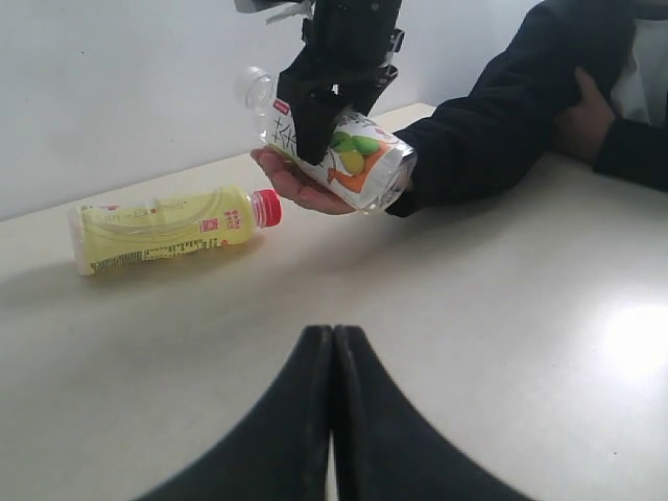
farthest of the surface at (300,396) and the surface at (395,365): surface at (395,365)
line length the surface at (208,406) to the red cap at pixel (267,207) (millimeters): 228
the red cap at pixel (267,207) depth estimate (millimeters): 538
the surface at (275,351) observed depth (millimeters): 415
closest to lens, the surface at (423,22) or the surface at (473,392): surface at (473,392)
